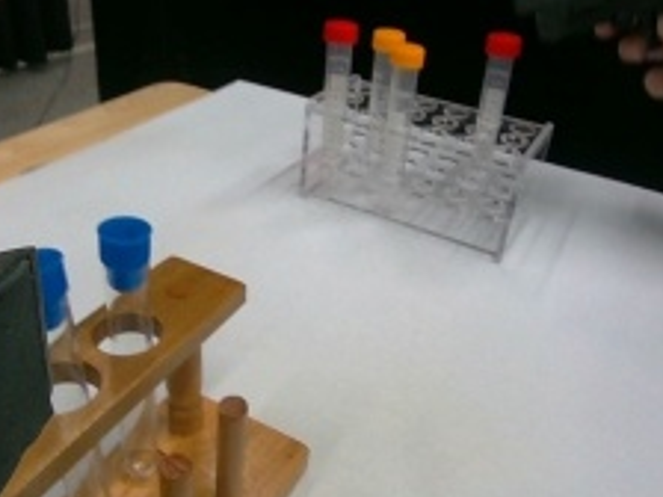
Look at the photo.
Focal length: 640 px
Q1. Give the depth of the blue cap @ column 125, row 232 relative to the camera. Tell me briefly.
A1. Estimated at 196 millimetres.

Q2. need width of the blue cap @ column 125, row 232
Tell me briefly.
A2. 14 millimetres

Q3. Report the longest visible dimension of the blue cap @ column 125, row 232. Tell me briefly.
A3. Maybe 23 millimetres.

